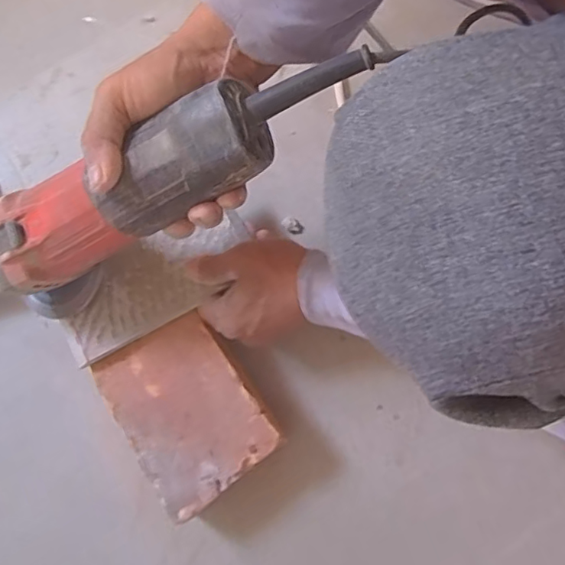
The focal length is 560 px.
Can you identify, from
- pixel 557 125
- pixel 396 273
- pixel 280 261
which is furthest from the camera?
pixel 280 261

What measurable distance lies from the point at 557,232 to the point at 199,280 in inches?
13.30

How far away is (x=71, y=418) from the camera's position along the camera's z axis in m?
0.50

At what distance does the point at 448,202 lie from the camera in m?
0.14

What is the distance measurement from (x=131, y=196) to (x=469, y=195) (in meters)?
0.22

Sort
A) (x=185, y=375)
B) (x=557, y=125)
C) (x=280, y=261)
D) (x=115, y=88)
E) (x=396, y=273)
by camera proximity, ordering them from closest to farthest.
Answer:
(x=557, y=125)
(x=396, y=273)
(x=115, y=88)
(x=280, y=261)
(x=185, y=375)

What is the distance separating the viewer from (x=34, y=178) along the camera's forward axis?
0.54 m

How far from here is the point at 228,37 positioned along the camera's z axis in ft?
1.02

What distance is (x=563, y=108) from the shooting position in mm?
132

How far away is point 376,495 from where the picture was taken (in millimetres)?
464

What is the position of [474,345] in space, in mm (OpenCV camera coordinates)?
(51, 16, 154)

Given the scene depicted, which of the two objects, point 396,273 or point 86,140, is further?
point 86,140

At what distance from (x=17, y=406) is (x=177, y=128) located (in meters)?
0.32

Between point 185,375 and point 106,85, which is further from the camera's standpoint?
point 185,375

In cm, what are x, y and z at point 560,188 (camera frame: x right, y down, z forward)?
(6.5, -2.2, 13.0)

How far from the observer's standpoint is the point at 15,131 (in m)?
0.55

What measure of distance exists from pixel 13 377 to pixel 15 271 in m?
0.18

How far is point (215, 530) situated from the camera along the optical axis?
47.0cm

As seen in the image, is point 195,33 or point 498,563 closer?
point 195,33

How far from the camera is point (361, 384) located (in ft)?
1.58

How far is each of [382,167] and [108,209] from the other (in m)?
0.21

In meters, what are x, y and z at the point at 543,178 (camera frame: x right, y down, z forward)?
(0.062, -0.025, 0.130)

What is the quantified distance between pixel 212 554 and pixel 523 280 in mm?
403
